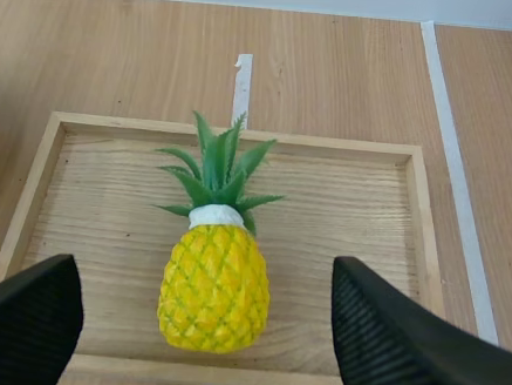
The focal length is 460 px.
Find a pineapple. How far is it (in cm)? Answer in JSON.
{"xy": [213, 301], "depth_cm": 21.4}
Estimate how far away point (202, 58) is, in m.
0.378
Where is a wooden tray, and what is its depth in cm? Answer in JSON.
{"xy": [356, 195], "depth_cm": 31.1}
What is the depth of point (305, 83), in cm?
37.1
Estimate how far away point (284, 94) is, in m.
0.364
